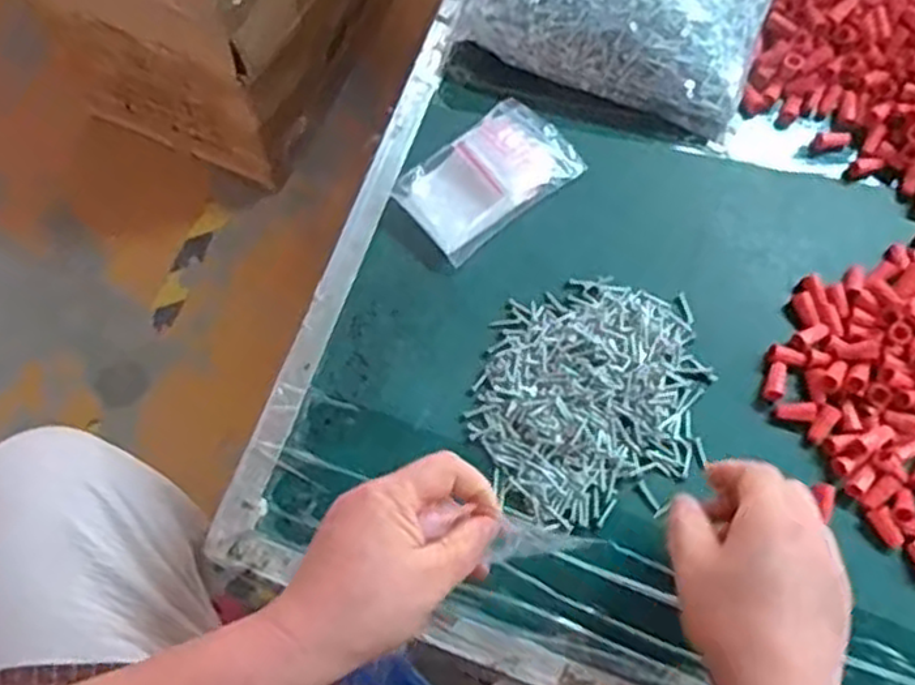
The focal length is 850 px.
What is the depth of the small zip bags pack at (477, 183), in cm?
57.8
